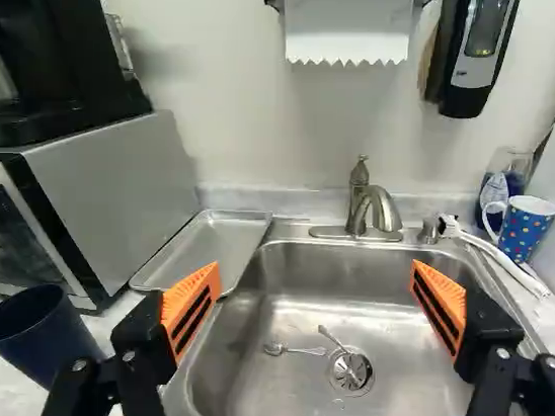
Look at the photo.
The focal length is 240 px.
For a two-finger grasp, how wide is the round drain located at (350, 373), in inches? Roughly is fine. Leave out the unit.
4
Which object, the round drain located at (350, 373) or the metal tray located at (225, 237), has more distance to the camera?
metal tray
Calculate the distance from the round drain located at (350, 373) to the metal tray located at (225, 237). Measure in inches. Roughly is fine. Leave out the unit.
19
If I'm looking through this camera, how far away is the microwave located at (80, 208), in inches? Roughly is fine. Leave out the unit.
16
